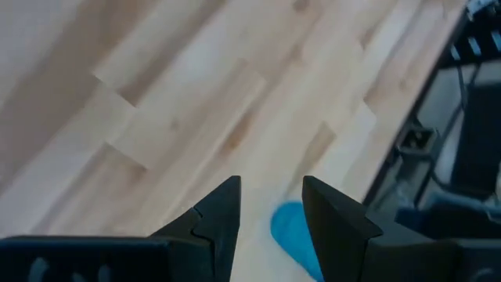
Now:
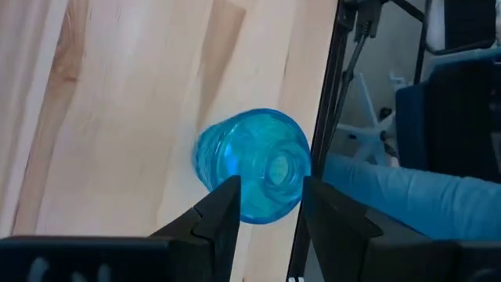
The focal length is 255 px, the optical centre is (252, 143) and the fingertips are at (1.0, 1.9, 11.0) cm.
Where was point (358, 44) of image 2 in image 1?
[397, 182]
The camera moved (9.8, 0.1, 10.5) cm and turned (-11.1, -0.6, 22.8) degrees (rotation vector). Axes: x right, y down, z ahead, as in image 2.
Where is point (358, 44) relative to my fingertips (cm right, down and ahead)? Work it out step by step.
Match in image 1: (397, 182)
Lens distortion: small
With the camera's turn undone = (397, 182) rotated by (11.1, 0.6, -22.8) degrees = (396, 73)
Parallax in x = 396 − 358 = 38 px
Pixels from centre = 396 − 252 = 144 px
Depth = (focal length × move right − pixels from centre × move ahead) / parallax = (255 × 9.8 − 144 × 10.5) / 38 = (2499 − 1512) / 38 = 987 / 38 = 26.0 cm
Right of the camera ≈ 11.0 cm
Down from the camera ≈ -10.2 cm
Offset = (right, down, depth) − fingertips = (11.0, -10.2, 26.0) − (1.0, 1.9, 11.0) = (10.0, -12.1, 15.0) cm
Between the fingers? no
